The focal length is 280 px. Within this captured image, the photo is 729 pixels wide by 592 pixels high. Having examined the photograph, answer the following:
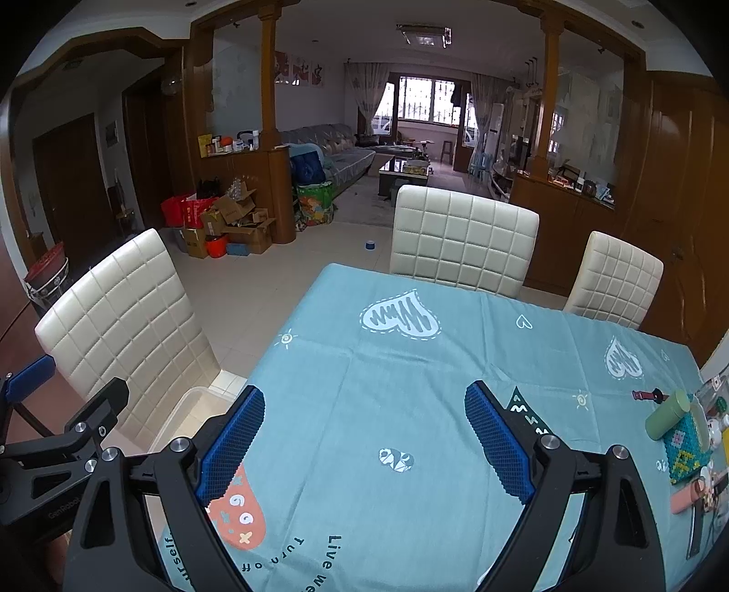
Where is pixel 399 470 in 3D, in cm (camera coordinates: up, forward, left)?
(-22.3, 34.1, -4.9)

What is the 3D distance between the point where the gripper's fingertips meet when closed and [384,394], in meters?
0.326

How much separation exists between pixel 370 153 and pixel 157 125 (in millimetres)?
3382

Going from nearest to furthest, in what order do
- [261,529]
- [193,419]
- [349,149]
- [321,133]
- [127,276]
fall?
[261,529] → [127,276] → [193,419] → [321,133] → [349,149]

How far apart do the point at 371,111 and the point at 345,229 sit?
397.8 centimetres

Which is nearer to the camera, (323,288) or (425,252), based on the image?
(323,288)

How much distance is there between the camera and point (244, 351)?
58.17 inches

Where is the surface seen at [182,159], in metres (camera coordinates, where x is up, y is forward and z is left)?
(1.390, 1.905, 1.680)

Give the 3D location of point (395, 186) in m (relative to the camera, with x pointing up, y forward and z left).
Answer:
(1.423, 3.020, -0.361)

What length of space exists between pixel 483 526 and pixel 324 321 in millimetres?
465

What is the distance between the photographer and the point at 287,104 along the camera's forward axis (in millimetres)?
3028

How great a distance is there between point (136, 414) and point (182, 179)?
2458 millimetres

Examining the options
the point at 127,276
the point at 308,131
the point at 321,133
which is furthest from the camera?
the point at 321,133

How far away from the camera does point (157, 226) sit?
2.791 meters

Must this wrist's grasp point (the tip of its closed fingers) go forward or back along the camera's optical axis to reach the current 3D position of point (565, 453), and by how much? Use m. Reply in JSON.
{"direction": "back", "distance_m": 0.068}

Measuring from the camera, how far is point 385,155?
4.323m

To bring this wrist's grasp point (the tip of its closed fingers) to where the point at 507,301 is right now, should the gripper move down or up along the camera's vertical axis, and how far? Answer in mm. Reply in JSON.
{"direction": "up", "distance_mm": 57}

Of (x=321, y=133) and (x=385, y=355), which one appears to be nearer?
(x=385, y=355)

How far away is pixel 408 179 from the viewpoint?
303.0 cm

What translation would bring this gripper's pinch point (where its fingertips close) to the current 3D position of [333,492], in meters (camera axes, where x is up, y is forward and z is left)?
(-0.206, 0.185, 0.042)

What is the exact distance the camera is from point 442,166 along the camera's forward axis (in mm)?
5229

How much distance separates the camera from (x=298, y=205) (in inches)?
101.99

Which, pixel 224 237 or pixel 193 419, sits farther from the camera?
pixel 224 237

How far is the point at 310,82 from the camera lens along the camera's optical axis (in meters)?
3.309

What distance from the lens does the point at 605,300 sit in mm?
671

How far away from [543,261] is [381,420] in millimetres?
2043

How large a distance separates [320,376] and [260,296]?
1.533m
